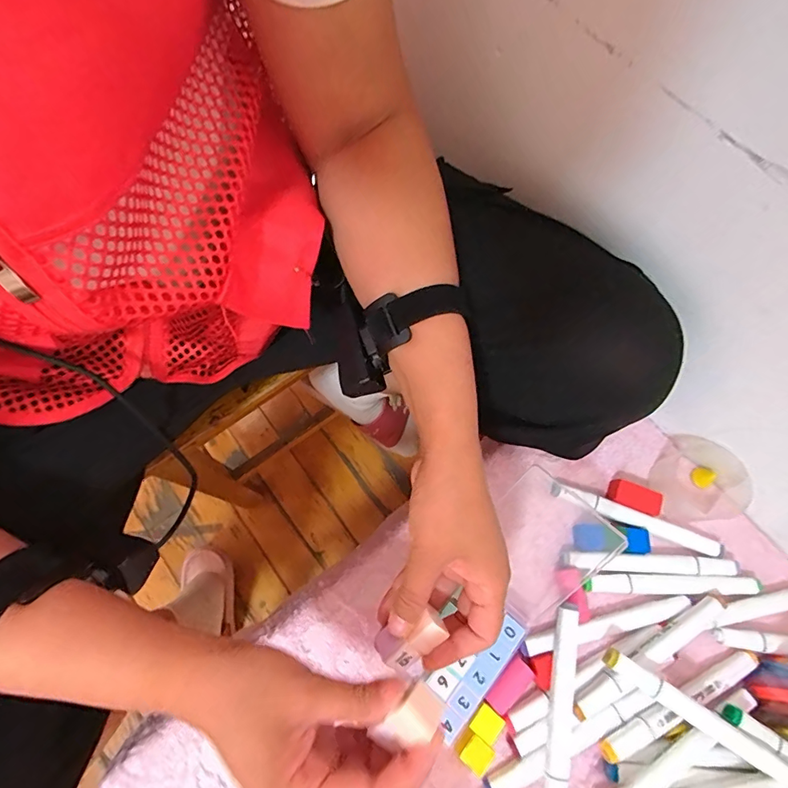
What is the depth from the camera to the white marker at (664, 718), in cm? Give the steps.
Edges: (599, 749), (752, 654)
Real size across the view ≈ 13.9 cm
Size in pixels = √((752 - 599)² + (749 - 654)²) = 180 px
Focal length ≈ 450 px
Depth = focal length · real size / size in pixels = 450 · 13.9 / 180 = 34.8 cm
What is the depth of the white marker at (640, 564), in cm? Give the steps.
Edges: (563, 561), (738, 567)
Real size across the view ≈ 15.0 cm
Size in pixels = √((738 - 563)² + (567 - 561)²) = 175 px
Depth = focal length · real size / size in pixels = 450 · 15.0 / 175 = 38.6 cm
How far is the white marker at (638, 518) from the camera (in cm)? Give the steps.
Edges: (553, 488), (723, 553)
Real size across the view ≈ 16.3 cm
Size in pixels = √((723 - 553)² + (553 - 488)²) = 182 px
Depth = focal length · real size / size in pixels = 450 · 16.3 / 182 = 40.3 cm
